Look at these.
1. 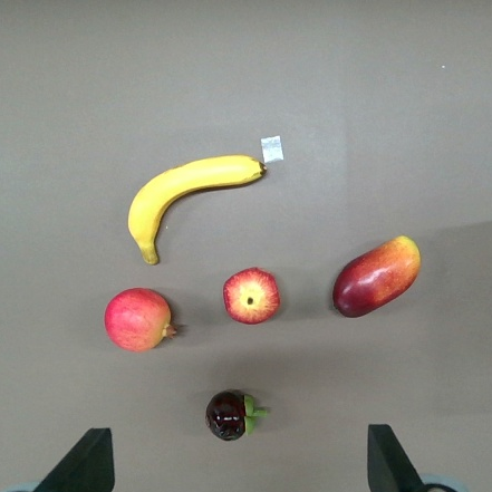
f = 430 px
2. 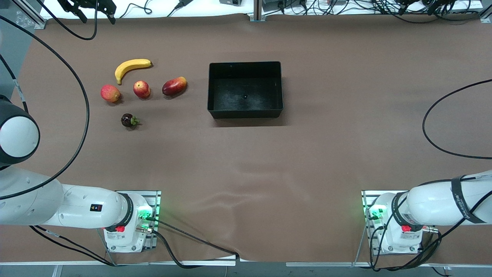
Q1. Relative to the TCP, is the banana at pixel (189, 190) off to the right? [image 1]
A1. No

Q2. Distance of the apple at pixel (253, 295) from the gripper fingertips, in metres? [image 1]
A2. Roughly 0.335 metres

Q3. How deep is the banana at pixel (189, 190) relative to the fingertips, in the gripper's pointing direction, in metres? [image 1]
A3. Roughly 0.369 metres

